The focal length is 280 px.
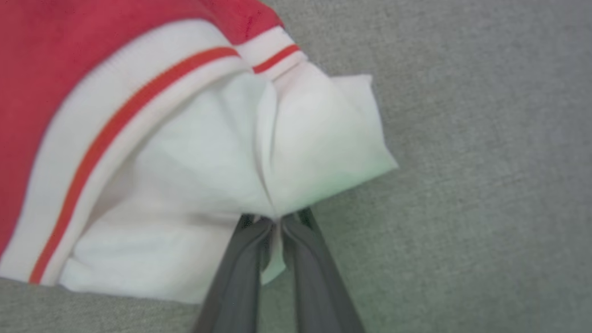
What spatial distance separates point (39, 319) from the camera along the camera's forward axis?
0.10m

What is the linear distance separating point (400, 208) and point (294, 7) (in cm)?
9.4

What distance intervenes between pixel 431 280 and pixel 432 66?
86mm

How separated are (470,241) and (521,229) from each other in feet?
0.07

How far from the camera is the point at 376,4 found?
122 mm

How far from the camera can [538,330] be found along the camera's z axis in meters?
0.11

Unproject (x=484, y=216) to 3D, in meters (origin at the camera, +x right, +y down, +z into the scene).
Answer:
(0.073, 0.020, 0.112)

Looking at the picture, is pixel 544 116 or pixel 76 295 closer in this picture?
pixel 76 295

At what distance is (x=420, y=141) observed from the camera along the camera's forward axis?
114 millimetres

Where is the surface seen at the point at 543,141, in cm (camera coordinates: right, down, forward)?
(10.0, -1.0, 11.7)

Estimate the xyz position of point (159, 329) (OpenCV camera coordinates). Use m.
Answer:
(-0.052, 0.062, 0.099)

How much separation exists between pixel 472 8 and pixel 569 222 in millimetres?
97

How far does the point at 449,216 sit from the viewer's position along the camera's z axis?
4.38 inches

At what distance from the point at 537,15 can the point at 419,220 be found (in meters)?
0.11

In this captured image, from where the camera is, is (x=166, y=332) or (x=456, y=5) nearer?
(x=166, y=332)

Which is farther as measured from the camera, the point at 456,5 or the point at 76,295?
the point at 456,5

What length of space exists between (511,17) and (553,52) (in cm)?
2.3

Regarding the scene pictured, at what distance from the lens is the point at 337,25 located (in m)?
0.12

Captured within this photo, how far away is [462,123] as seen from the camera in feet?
0.38

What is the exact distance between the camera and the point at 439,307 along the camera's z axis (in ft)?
0.35

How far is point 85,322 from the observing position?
0.316 feet
